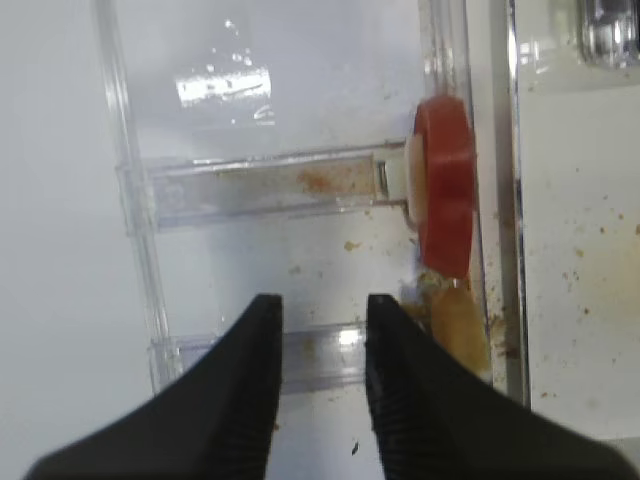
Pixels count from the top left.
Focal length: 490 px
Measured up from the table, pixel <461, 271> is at 55 mm.
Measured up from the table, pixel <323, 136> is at 0 mm.
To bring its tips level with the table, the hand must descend 148 mm.
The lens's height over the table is 264 mm.
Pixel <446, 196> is 70 mm above the table.
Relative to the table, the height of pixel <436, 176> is 70 mm.
